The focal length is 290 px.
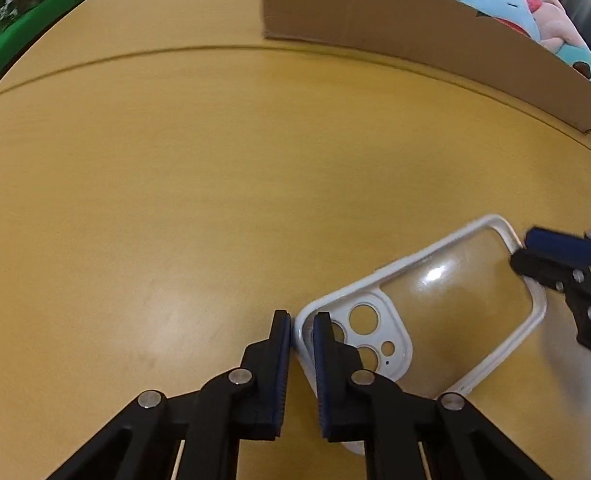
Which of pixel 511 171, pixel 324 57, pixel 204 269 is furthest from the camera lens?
pixel 324 57

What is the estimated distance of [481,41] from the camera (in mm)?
184

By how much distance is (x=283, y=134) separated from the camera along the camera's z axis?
7.21 inches

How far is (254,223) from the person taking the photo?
0.158 metres

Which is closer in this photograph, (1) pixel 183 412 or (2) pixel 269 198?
(1) pixel 183 412

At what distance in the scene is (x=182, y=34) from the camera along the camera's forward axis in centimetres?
23.6

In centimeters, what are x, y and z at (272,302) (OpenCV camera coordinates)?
(-1.1, 3.1, 14.2)

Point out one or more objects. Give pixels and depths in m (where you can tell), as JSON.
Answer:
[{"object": "long cardboard box", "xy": [395, 16], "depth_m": 0.186}, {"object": "wooden table", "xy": [204, 174], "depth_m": 0.168}, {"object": "white-rimmed clear phone case", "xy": [452, 302]}]

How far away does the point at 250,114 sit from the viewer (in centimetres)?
18.9

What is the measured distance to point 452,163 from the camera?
0.604 feet

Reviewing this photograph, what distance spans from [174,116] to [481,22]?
0.269m

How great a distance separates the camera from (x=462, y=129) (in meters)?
0.200

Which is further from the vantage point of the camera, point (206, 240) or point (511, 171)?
point (511, 171)

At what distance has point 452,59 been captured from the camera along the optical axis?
0.218 meters

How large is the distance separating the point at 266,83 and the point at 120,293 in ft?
0.586

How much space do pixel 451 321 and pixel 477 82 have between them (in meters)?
0.257

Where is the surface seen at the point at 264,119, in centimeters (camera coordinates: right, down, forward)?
(-2.2, -8.2, 18.8)

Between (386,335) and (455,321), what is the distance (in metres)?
0.043
